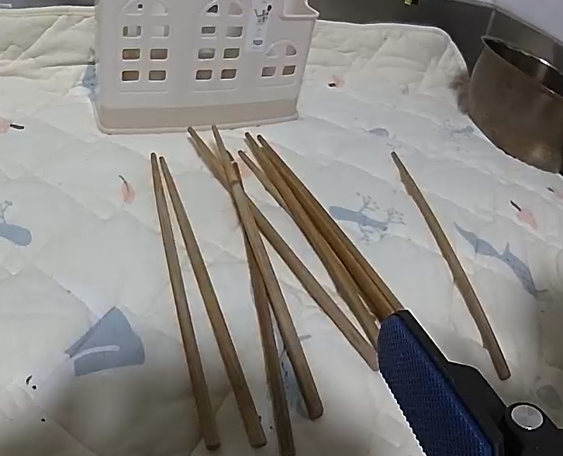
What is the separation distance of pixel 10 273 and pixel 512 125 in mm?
494

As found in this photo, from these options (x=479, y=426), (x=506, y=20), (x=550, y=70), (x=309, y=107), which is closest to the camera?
(x=479, y=426)

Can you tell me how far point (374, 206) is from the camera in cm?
37.3

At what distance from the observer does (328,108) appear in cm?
48.7

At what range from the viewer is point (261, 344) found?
25.7cm

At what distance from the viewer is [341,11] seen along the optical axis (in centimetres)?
53.5

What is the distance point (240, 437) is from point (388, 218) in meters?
0.211

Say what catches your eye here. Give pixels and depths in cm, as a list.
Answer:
- beige plastic utensil holder (201,45): 35.6 cm

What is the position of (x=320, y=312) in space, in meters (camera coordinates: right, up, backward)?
(0.024, -0.050, -0.282)

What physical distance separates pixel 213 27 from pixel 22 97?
197mm

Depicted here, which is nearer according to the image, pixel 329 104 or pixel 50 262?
pixel 50 262

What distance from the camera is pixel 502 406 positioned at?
79mm

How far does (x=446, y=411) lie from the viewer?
0.083 m

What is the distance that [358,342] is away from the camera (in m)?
0.265

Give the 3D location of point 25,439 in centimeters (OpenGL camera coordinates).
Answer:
(-11.1, -10.1, -18.1)

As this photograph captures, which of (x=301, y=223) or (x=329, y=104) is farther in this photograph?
(x=329, y=104)

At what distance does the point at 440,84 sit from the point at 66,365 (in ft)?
1.873

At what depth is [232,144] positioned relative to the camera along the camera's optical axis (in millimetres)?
395
